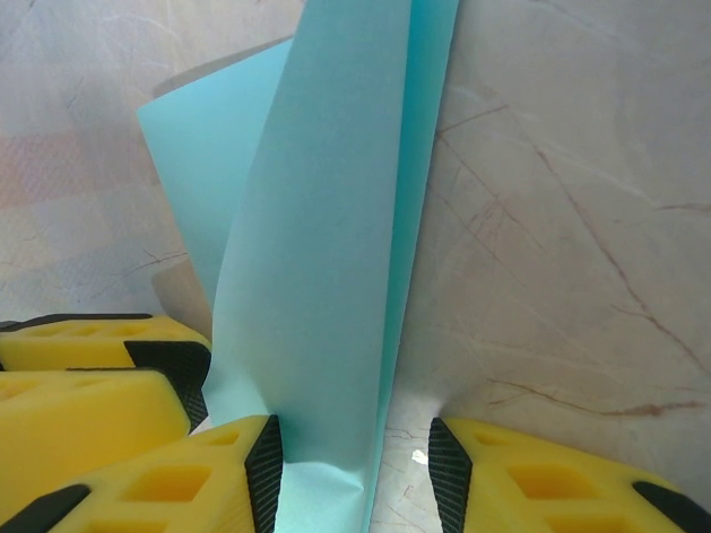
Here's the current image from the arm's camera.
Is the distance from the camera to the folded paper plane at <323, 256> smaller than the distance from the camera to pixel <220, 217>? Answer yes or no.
yes

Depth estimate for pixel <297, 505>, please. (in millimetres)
117 mm

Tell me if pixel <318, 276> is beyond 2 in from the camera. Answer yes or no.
yes

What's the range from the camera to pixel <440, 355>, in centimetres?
8.5 cm

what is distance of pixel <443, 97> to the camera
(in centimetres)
6.7 cm

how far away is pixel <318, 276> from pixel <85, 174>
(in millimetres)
102 mm

